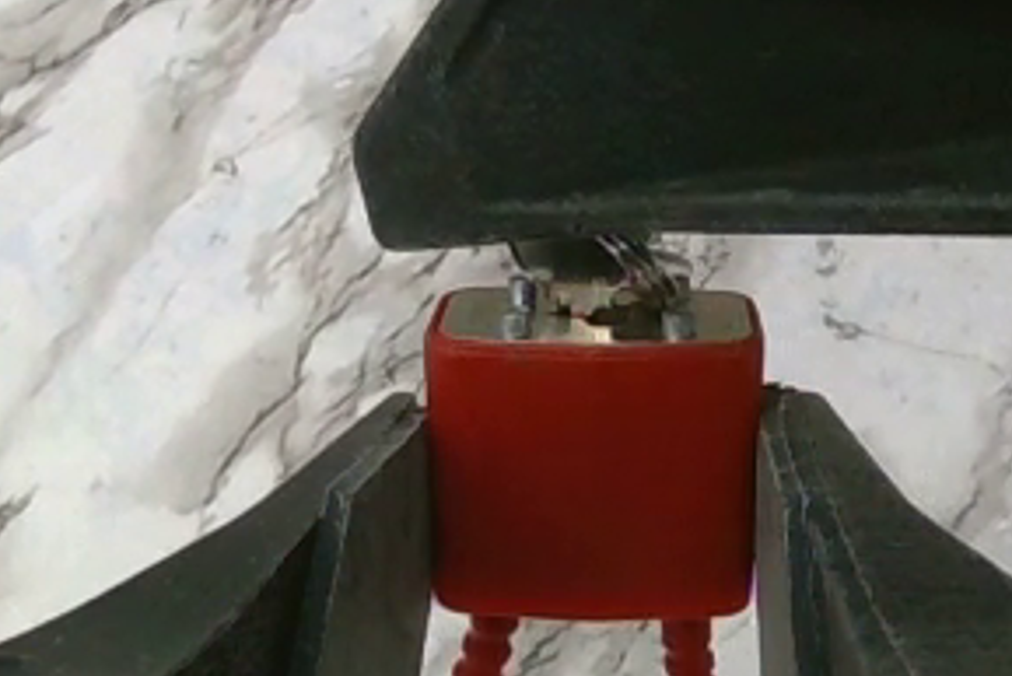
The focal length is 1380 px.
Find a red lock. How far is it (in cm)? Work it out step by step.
Location: (590, 446)
Endpoints: (595, 323), (595, 618)
Span in pixels = 618 - 323 = 295 px
Physical span ≈ 3.0 cm
Depth = focal length · physical span / span in pixels = 1380 · 3.0 / 295 = 14.0 cm
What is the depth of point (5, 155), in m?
0.395
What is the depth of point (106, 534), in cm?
32.1
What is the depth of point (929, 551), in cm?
9.8
